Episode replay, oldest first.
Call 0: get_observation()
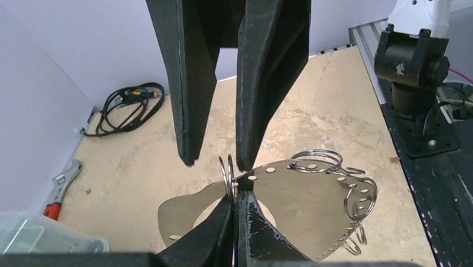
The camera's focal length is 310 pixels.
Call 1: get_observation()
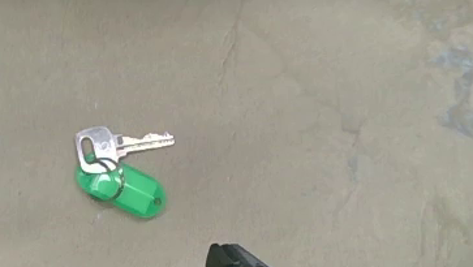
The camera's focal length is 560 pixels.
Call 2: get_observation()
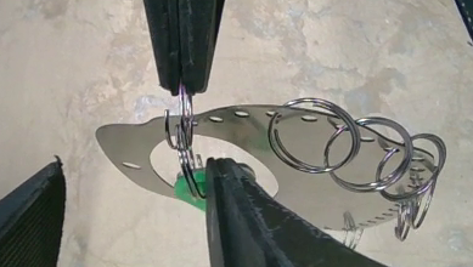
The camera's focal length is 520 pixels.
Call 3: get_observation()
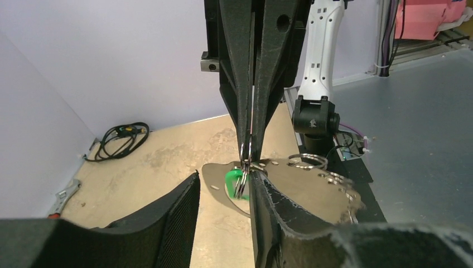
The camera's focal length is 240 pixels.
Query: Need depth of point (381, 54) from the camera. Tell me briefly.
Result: That's 68.4 centimetres.
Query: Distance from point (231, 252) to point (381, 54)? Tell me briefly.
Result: Around 66.2 centimetres.
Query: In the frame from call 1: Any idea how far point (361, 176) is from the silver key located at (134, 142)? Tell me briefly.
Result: Just about 13.5 centimetres.
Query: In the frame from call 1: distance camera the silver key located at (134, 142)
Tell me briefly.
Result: Roughly 29.2 centimetres from the viewpoint.
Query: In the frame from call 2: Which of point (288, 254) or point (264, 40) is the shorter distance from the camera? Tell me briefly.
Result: Point (288, 254) is nearer the lens.
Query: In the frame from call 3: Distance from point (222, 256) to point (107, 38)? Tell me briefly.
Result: Somewhere around 66.5 centimetres.
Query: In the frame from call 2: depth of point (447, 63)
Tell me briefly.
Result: Its depth is about 40.0 centimetres.
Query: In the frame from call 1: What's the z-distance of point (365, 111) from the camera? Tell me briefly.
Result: The depth is 35.1 centimetres.
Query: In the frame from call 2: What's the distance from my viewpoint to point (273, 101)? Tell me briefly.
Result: Depth: 44.6 centimetres.
